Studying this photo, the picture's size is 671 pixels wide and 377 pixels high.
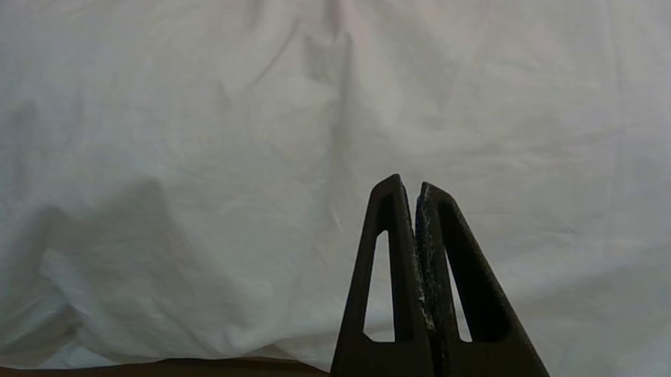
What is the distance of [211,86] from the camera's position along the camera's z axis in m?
0.321

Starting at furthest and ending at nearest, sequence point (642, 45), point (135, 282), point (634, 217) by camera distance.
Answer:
point (135, 282), point (642, 45), point (634, 217)

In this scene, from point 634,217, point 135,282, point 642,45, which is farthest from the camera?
point 135,282

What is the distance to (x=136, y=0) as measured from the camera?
38.2cm

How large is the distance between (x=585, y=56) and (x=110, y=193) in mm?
322

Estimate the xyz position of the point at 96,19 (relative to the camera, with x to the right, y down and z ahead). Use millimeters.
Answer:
(-171, -121, 367)

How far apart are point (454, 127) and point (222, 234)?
0.163 meters

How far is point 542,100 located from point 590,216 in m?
0.079

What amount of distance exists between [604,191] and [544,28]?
0.390ft

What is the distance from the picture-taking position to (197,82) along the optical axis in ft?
1.063

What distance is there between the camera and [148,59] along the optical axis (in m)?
0.337

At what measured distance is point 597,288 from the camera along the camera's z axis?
0.918 ft

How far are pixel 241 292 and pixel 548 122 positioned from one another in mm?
229

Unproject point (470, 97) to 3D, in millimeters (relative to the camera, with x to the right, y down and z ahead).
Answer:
(86, -57, 297)

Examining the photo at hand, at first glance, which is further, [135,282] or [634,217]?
[135,282]

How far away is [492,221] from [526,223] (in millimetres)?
21

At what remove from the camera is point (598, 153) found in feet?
0.928

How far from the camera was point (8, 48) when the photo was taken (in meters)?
0.365

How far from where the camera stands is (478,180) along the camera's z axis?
11.19 inches

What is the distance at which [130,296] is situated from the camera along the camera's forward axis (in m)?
0.369

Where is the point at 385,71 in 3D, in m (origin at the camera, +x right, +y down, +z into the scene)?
(0.033, -0.075, 0.310)

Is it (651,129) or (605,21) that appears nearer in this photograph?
(651,129)
